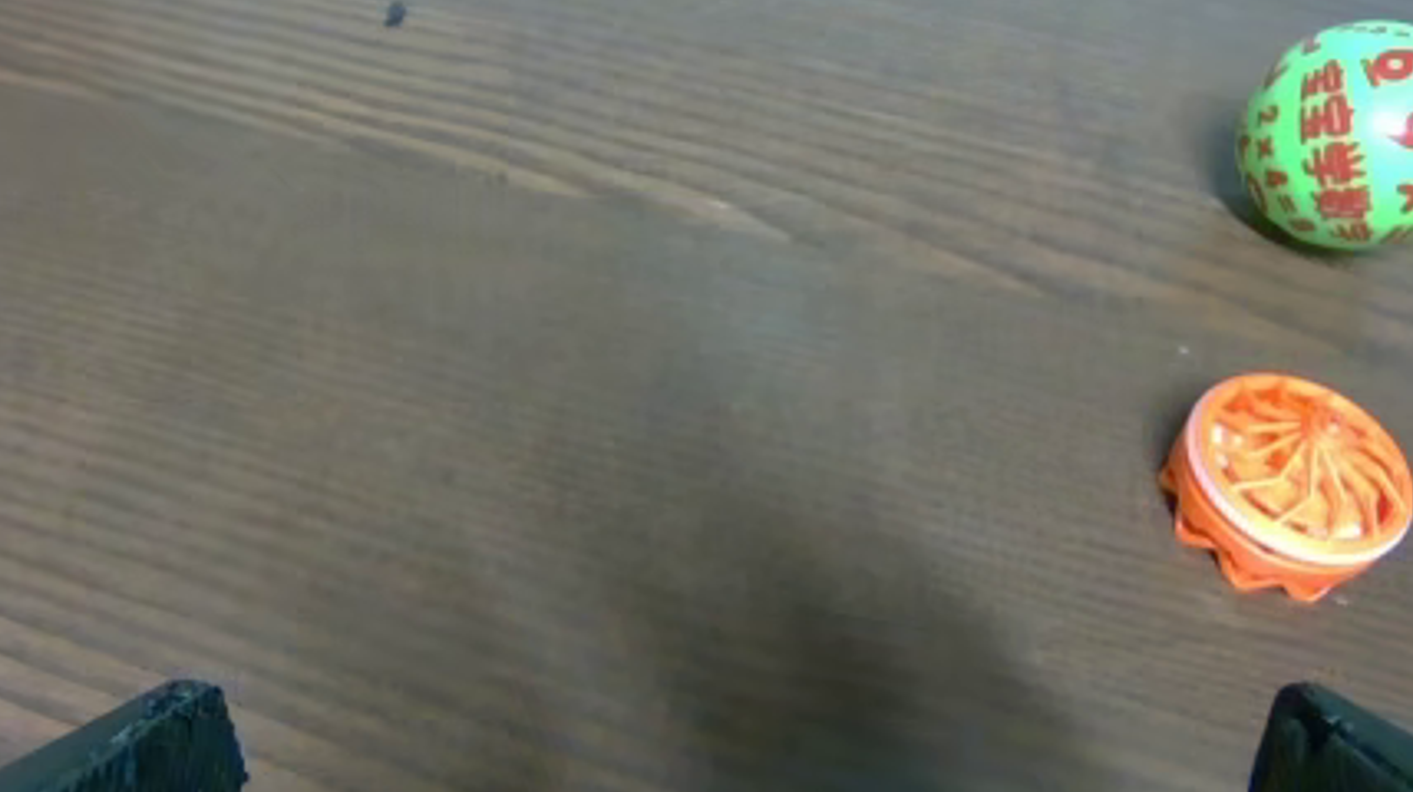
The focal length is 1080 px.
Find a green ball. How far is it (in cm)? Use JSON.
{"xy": [1361, 143], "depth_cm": 29.1}
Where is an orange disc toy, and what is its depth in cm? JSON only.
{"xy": [1289, 480], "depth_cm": 24.3}
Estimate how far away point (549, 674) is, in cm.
22.3
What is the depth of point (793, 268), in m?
0.308
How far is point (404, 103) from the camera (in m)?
0.340
